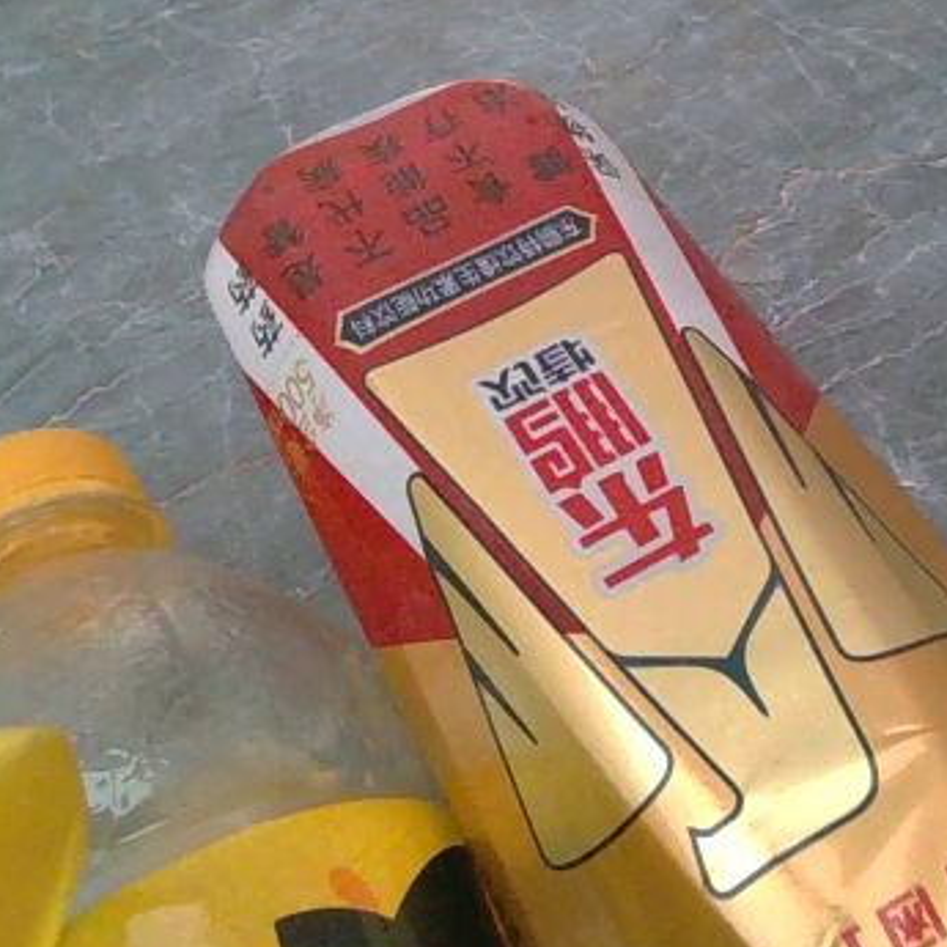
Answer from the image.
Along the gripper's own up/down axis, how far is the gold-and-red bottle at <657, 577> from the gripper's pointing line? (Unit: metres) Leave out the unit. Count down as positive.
-0.008
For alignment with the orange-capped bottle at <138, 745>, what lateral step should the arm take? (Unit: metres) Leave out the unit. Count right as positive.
-0.050
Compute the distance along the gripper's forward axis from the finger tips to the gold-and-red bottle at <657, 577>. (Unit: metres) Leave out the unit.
0.019
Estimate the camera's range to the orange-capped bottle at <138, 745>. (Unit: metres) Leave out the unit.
0.112
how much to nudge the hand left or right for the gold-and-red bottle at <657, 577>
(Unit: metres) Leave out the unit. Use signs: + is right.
0.004
